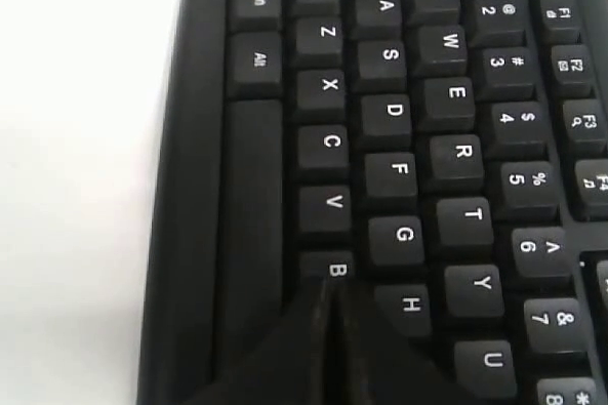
Query: How far should the fingers shift up or down, in the wrist frame, to be in line with the keyboard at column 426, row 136? Tell me briefly.
Result: Estimate: 3.9 cm up.
Query: In the approach direction, what's the distance between the fingertips and the keyboard? Tell me briefly.
Result: Roughly 4.4 cm ahead of the tips.
Query: How far do I need to slide sideways to line up with the keyboard? Answer in a sentence.
Result: My estimate is 2.8 cm to the right.
